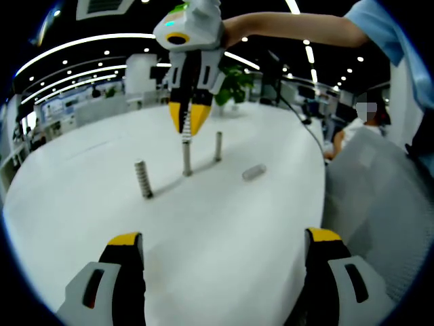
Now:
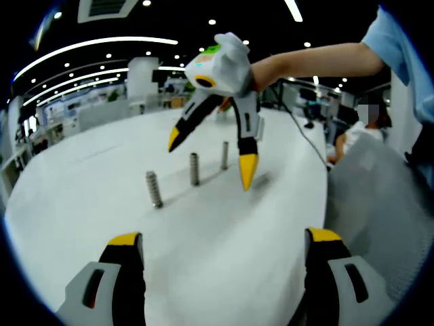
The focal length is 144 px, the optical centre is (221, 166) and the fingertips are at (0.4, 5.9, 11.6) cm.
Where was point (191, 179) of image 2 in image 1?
[183, 169]
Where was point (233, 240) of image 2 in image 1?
[226, 234]
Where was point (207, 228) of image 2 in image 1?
[198, 220]
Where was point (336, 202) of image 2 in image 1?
[334, 199]
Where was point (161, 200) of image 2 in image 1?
[150, 190]
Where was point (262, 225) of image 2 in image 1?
[257, 219]
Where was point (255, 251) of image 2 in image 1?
[250, 247]
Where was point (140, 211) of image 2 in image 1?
[130, 202]
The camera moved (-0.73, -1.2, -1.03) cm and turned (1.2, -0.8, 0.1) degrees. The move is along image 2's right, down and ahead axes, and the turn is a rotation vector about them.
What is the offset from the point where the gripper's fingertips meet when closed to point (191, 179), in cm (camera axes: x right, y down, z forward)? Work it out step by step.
In image 1: (183, 169)
Lens distortion: small
With the camera's turn undone = (183, 169) rotated by (-1.2, 0.8, -0.1) degrees = (185, 172)
Shift in y = 172 - 179 = -7 px, too small to triangulate
Depth ≈ 24.7 cm
Right of the camera = (x - centre x) × depth / focal length = (191 - 221) × 24.7 / 144 = -5.1 cm
Down from the camera = (y - centre y) × depth / focal length = (179 - 166) × 24.7 / 144 = 2.2 cm
Offset = (right, down, depth) - fingertips = (-5.1, 2.2, 24.7) - (0.4, 5.9, 11.6) = (-5.5, -3.7, 13.1) cm
Between the fingers? no
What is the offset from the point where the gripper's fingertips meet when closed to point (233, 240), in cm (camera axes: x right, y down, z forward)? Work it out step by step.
In image 1: (226, 234)
Lens distortion: small
With the camera's turn undone = (226, 234) rotated by (-1.2, 0.8, -0.1) degrees = (228, 238)
Shift in x = 228 - 233 = -5 px, too small to triangulate
Depth ≈ 15.6 cm
Right of the camera ≈ 1.5 cm
Down from the camera ≈ 8.8 cm
Offset = (right, down, depth) - fingertips = (1.5, 8.8, 15.6) - (0.4, 5.9, 11.6) = (1.1, 2.9, 4.0) cm
Between the fingers? no
